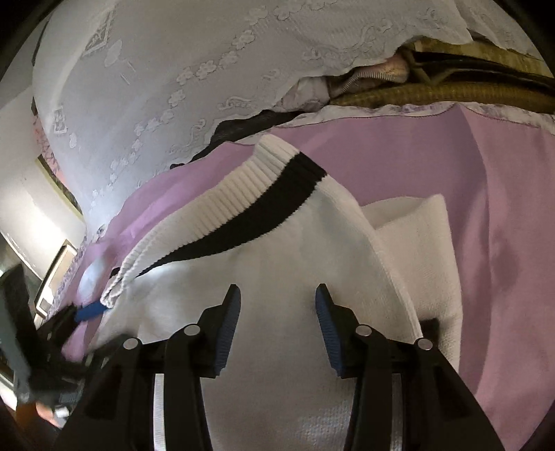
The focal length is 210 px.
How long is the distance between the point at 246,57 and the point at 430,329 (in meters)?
0.474

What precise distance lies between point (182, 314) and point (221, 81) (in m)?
0.443

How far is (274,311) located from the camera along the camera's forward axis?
131 millimetres

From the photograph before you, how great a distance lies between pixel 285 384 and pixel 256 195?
125 millimetres

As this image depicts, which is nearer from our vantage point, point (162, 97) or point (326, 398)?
point (326, 398)

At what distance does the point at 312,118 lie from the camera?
0.973ft

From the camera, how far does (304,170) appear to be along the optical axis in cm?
14.3

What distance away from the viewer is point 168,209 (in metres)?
0.344

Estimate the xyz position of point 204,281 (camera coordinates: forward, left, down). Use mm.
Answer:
(184, 68, 41)

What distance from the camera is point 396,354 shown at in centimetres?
6.3

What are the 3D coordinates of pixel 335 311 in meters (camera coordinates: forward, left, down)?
(0.090, -0.025, 0.034)

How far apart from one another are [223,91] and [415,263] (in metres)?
0.470

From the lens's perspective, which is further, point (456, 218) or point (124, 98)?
point (124, 98)

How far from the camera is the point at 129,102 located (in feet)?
1.324

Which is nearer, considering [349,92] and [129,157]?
[349,92]

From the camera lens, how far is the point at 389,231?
122 mm

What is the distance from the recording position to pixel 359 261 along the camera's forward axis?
4.47 inches

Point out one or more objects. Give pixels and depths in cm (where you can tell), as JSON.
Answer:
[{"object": "white lace cloth", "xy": [173, 87]}, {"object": "ribbed hem", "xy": [243, 187], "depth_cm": 15.2}, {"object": "sweater", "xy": [278, 264], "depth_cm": 15.3}]
